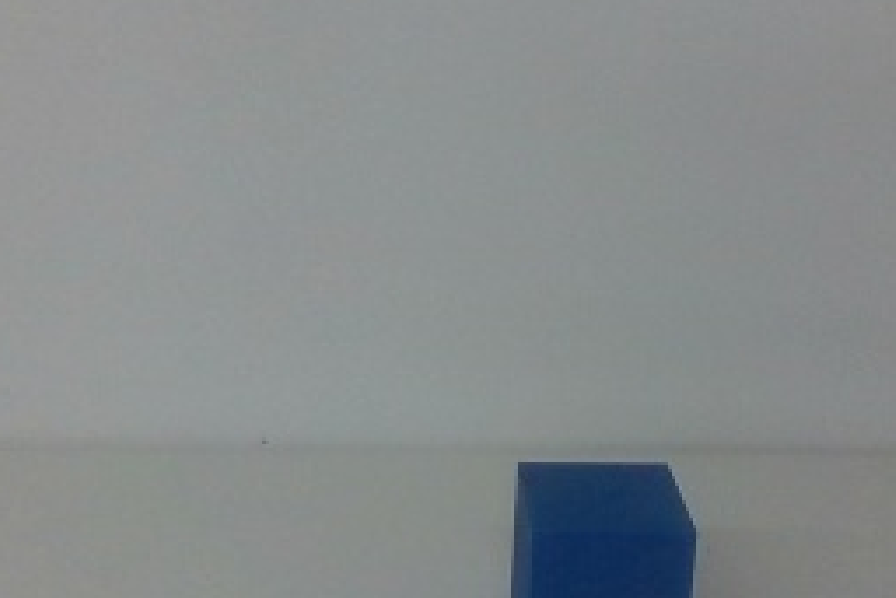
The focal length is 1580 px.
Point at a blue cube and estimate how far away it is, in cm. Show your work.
Position in the image: (600, 522)
Endpoints: (516, 568), (691, 568)
Apparent size = 691 - 516 = 175 px
Real size ~ 5.3 cm
Distance from the camera = focal length * real size / apparent size = 1580 * 5.3 / 175 = 47.9 cm
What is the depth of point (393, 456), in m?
0.67
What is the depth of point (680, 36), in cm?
59.7
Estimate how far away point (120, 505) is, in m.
0.62
